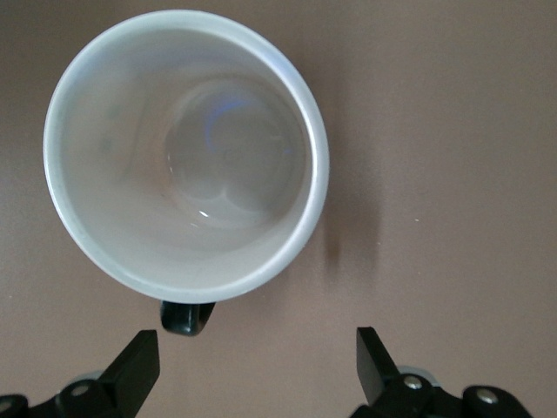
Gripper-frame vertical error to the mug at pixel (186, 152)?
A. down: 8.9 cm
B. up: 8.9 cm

B

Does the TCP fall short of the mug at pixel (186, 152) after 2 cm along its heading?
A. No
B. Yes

B

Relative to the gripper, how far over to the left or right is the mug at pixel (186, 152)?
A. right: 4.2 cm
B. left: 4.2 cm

B

